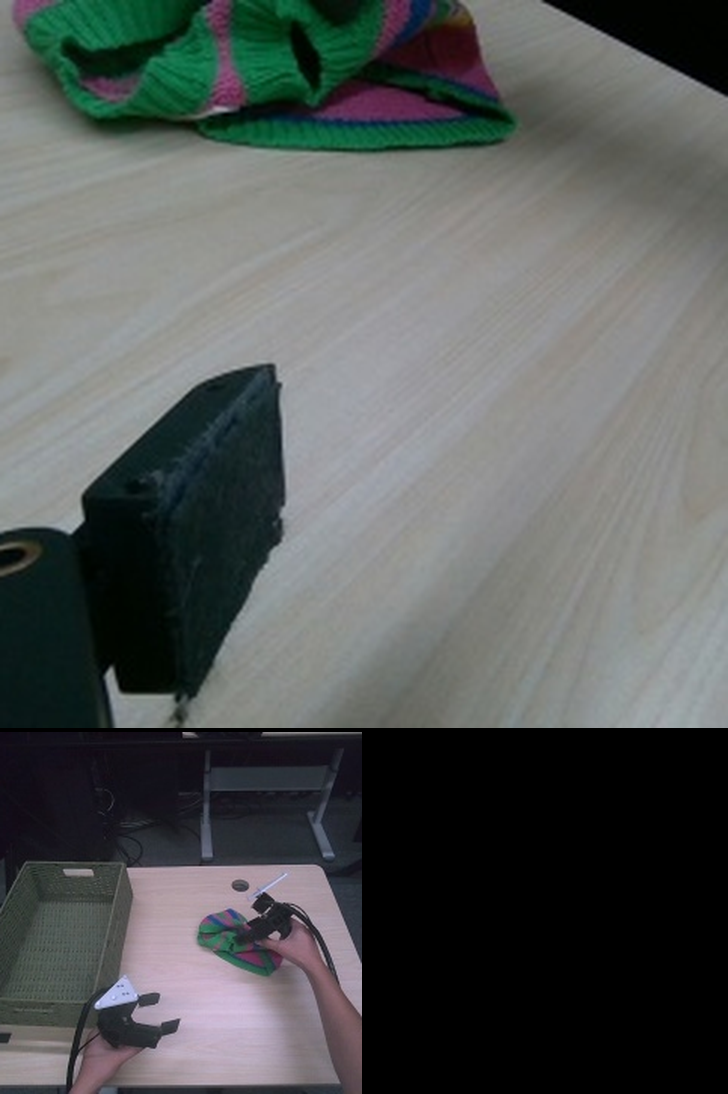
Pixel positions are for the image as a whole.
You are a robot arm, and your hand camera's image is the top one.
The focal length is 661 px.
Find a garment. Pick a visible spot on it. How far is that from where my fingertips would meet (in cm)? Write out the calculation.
Where the fingertips would meet: pixel (517, 407), depth ≈ 11.4 cm
Garment: pixel (277, 68), depth ≈ 25.7 cm
Ahead = object depth − fingertip depth = 25.7 − 11.4 = 14.3 cm
Right of the fingertips ≈ -8.2 cm
Down from the fingertips ≈ -12.3 cm
Total distance = √(ahead² + right² + down²) = √(14.3² + (-8.2)² + (-12.3)²) = 20.6 cm
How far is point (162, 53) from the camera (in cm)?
26.8
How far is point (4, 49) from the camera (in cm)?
26.4
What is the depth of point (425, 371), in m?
0.21
